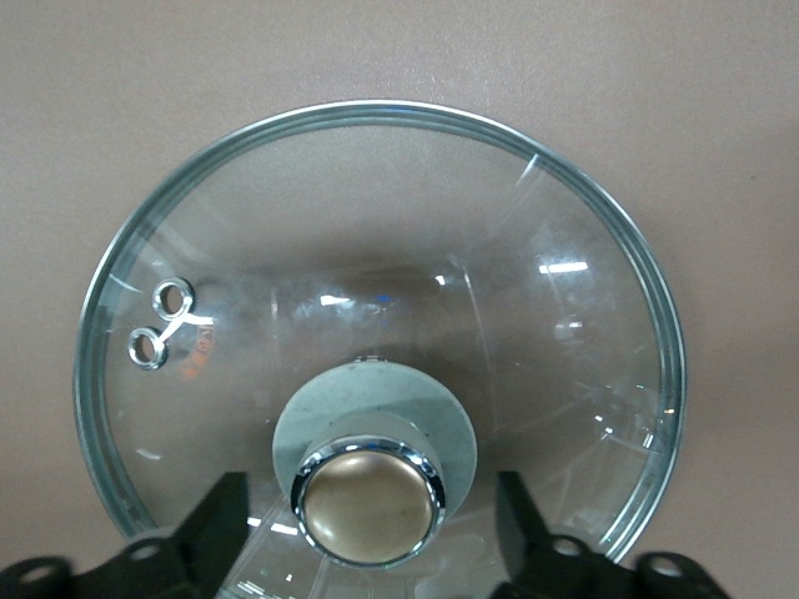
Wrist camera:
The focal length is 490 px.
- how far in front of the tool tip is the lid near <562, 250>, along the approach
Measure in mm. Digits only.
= 28
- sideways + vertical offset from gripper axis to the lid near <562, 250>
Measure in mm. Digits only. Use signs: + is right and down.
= [71, -81]
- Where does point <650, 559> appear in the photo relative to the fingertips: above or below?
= below
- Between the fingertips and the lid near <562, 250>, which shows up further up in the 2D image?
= the lid near <562, 250>
